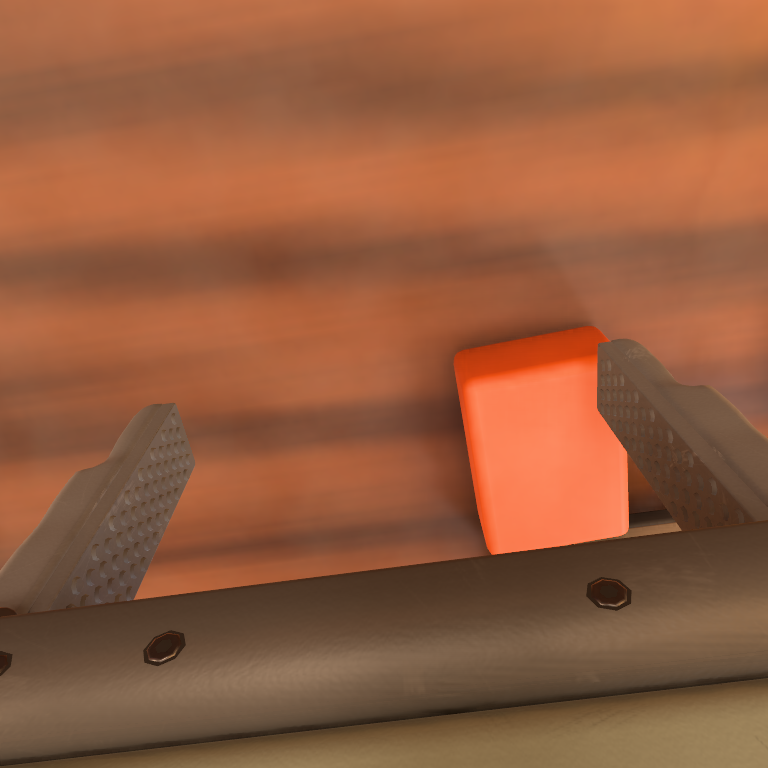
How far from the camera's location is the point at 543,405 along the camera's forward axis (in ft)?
0.618

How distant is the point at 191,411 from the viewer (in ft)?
0.715

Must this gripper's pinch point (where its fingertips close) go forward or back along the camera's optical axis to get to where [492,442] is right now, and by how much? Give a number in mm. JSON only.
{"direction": "forward", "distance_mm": 30}

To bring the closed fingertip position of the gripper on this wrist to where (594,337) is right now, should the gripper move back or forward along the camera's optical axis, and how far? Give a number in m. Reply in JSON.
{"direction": "forward", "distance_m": 0.031}

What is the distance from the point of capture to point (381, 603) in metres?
0.071

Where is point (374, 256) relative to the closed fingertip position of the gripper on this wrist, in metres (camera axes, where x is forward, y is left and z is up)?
(0.031, 0.004, 0.046)

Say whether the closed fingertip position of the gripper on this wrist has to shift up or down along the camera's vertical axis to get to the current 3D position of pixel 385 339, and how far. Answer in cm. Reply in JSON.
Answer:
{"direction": "up", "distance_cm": 2.1}

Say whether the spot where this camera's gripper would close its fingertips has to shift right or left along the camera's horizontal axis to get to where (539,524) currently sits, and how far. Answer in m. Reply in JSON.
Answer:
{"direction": "right", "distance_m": 0.052}

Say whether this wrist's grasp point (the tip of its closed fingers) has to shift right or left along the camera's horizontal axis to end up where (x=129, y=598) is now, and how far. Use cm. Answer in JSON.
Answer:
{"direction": "left", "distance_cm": 5.2}

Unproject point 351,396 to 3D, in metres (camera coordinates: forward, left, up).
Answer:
(0.217, 0.012, -0.004)

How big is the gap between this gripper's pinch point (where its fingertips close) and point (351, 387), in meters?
0.053

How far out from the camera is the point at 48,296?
0.650ft

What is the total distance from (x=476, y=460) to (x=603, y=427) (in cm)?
4.1

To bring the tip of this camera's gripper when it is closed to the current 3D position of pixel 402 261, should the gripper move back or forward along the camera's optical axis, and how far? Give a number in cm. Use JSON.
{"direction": "forward", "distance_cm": 3.2}

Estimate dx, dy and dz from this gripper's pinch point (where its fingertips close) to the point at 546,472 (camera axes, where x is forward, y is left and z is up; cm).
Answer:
(3.6, -5.2, -2.3)

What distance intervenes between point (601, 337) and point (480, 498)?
0.066m

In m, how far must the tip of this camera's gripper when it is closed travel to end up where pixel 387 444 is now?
0.065

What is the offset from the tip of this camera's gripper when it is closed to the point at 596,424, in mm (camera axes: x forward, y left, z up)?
(28, -65, -7)

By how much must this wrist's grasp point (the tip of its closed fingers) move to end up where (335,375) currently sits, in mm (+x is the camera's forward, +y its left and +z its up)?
(49, 18, 9)

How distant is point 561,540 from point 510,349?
0.070 metres
